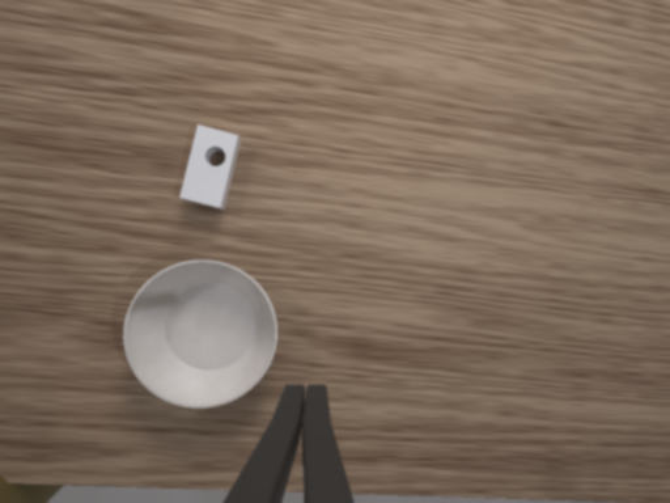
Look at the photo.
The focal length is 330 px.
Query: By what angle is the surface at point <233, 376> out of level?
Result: 45 deg
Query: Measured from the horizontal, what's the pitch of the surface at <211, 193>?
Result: 0 deg
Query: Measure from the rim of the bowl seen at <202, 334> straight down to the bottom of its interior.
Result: 27 millimeters
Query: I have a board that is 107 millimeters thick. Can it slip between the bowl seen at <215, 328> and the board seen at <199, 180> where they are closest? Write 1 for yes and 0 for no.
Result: 0
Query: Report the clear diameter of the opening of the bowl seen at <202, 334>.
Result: 123 millimeters
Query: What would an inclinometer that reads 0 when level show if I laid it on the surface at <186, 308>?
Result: 0 deg
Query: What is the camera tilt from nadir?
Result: 6 deg
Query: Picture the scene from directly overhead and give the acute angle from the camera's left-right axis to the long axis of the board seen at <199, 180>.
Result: 76 deg
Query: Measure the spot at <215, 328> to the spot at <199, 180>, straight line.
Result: 137 millimeters
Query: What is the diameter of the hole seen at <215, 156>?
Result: 18 millimeters
